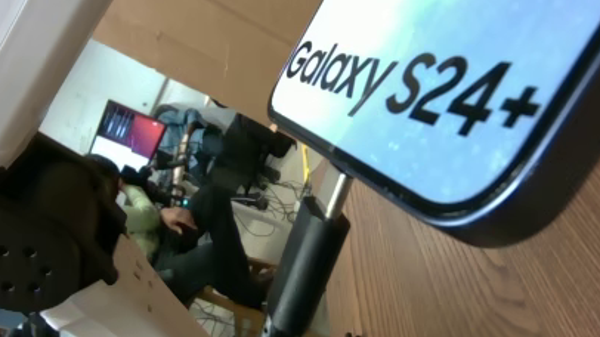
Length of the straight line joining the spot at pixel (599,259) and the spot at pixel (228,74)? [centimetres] Somewhere around 60.1 centimetres.
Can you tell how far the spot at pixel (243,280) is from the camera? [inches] Roughly 76.7 inches.
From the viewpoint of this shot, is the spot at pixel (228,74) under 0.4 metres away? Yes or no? No.
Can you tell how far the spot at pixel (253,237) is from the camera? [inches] About 121.9 inches from the camera.
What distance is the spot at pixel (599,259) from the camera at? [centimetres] Depth: 35.1 centimetres.
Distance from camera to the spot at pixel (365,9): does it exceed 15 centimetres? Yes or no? No.
